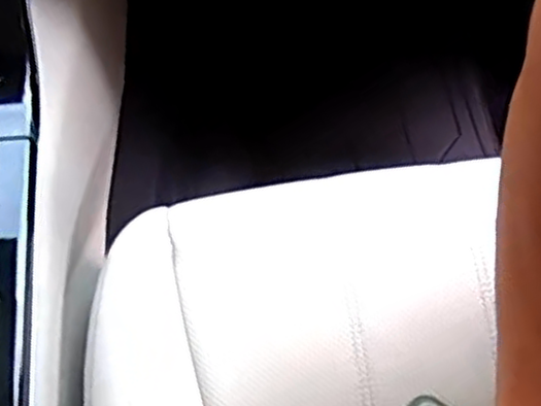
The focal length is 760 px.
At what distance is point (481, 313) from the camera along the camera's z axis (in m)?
0.602

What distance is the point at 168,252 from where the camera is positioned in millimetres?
585

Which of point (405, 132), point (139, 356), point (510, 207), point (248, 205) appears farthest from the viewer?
point (405, 132)

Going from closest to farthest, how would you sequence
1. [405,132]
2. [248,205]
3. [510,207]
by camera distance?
[510,207], [248,205], [405,132]

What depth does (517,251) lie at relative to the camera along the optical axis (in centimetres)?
37.8

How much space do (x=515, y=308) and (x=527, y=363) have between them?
3.1 cm

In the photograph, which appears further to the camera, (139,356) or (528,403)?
(139,356)

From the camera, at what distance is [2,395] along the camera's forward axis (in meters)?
0.438

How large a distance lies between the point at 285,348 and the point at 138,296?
11.9 cm

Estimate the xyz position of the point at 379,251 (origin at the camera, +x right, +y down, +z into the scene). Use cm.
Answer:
(9.0, 4.0, 62.1)

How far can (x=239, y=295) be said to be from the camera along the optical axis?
594 mm

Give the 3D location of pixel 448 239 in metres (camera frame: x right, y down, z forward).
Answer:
(0.148, 0.030, 0.625)

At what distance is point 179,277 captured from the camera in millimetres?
584

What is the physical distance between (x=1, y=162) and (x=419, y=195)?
1.075 ft

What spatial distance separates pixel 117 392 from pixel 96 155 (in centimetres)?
23.0

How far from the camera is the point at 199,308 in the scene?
1.911 ft

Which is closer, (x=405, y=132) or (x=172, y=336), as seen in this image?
(x=172, y=336)

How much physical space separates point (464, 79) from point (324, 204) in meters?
0.594

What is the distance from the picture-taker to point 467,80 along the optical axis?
113.7cm

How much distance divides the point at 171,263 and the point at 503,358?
10.81 inches

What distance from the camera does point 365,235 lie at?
0.625 m

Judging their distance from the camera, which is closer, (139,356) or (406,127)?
(139,356)

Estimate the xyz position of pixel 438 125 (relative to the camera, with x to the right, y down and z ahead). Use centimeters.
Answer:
(24.7, -11.4, 111.5)
